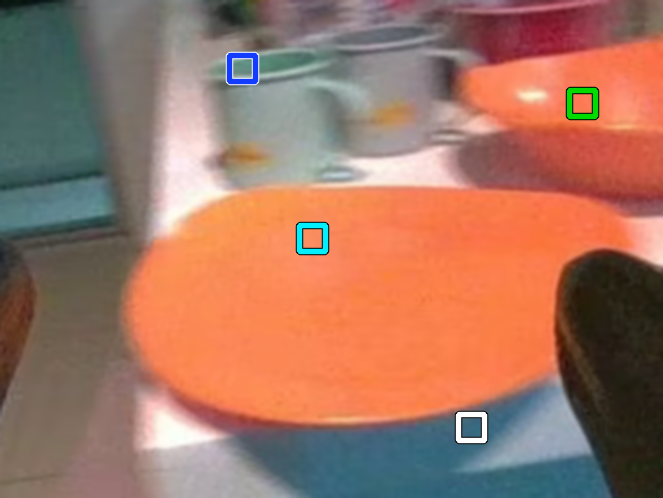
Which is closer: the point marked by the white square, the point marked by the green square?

The point marked by the white square.

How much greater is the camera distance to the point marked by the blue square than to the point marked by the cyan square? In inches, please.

4.5 inches.

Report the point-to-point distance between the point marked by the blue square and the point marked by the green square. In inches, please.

8.6 inches.

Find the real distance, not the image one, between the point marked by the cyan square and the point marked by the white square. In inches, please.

5.9 inches.

